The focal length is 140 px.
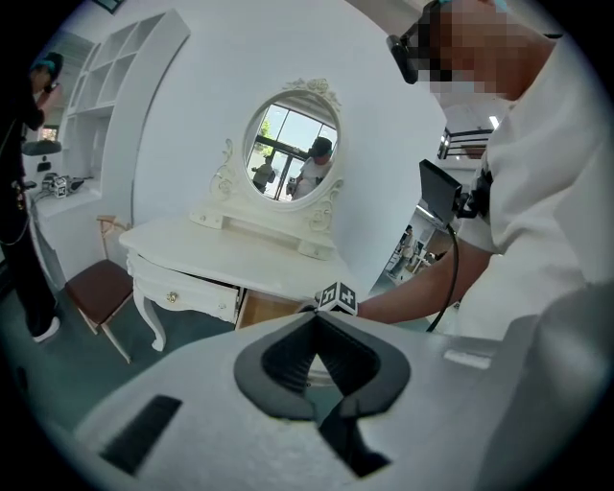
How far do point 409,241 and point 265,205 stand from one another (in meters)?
4.56

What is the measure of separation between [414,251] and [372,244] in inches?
165.18

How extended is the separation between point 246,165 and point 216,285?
0.60m

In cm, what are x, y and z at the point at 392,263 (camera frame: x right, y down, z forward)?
(255.0, 58.3, 417.3)

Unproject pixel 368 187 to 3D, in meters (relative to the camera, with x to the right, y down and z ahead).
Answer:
(0.342, -0.343, 0.797)

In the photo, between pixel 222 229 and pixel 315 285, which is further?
pixel 222 229

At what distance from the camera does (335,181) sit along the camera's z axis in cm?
73.2

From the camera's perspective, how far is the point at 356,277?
1.04 metres

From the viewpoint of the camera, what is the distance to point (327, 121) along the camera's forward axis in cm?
64.0

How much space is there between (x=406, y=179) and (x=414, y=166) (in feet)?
0.41

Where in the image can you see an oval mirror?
(293, 145)

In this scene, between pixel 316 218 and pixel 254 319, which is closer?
pixel 254 319

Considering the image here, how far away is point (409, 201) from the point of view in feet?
2.91

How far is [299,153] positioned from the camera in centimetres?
69.8

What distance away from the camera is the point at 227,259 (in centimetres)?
49.1

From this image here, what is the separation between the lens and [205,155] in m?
0.60

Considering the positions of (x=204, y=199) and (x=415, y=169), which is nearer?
(x=204, y=199)

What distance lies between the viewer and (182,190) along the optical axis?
649mm
